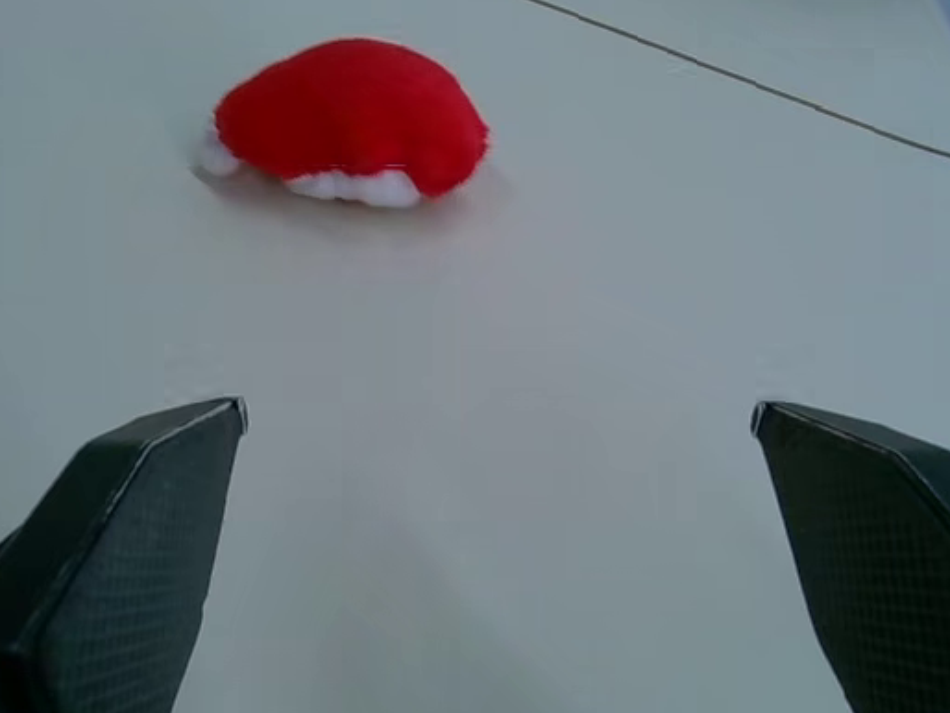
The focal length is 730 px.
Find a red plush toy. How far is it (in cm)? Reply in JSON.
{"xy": [352, 120], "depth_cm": 20.5}
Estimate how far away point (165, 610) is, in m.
0.073
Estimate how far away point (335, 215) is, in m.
0.227
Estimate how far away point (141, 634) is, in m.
0.068
